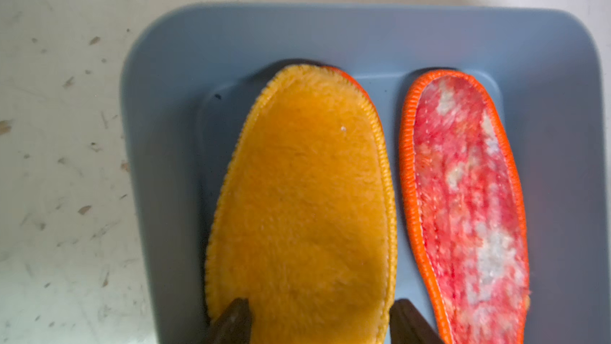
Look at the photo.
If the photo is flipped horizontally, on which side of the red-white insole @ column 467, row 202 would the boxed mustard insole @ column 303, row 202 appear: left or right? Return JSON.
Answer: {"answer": "right"}
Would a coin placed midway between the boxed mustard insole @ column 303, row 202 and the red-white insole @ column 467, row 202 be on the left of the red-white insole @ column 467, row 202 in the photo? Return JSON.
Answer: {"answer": "yes"}
